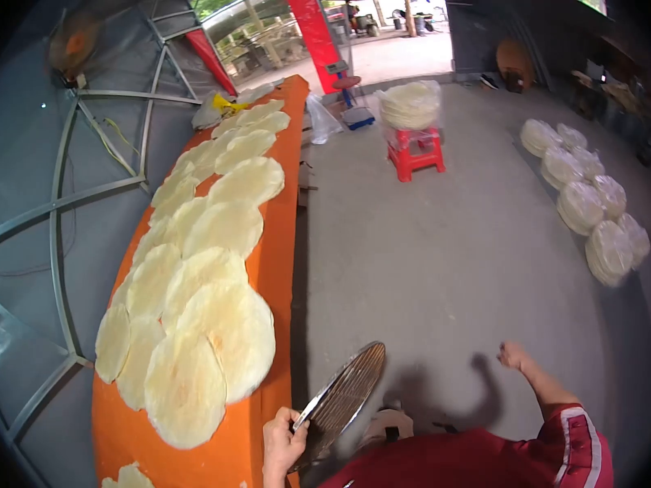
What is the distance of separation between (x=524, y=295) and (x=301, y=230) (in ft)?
4.909

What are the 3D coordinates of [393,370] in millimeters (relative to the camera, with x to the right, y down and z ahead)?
(314, 590, 1026)

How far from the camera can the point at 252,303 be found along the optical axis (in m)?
0.661

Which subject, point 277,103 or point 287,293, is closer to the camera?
point 287,293

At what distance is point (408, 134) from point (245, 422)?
1.664 metres

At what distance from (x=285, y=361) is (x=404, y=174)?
58.31 inches

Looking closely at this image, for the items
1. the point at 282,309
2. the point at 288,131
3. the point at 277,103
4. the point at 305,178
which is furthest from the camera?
the point at 305,178

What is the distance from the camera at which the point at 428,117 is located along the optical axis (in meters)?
1.303

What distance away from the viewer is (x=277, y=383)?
2.089ft

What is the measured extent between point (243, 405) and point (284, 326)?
0.338 metres

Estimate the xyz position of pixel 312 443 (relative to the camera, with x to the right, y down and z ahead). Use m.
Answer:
(-0.032, 0.433, 0.415)

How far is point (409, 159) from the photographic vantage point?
164.0 centimetres

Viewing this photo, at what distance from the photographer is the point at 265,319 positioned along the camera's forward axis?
2.094 ft

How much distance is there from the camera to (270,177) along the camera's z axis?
981mm

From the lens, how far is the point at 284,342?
77.4 centimetres

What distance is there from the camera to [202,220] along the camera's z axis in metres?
0.936

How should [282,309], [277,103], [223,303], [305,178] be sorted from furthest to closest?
[305,178]
[277,103]
[282,309]
[223,303]

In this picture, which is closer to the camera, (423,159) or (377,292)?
(377,292)

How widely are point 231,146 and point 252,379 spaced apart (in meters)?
1.197

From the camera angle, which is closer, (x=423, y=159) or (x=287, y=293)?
(x=287, y=293)

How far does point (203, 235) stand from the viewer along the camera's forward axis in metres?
0.882

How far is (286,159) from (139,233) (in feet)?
3.163

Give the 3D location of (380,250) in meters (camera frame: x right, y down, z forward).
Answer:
(0.317, 0.040, 1.413)
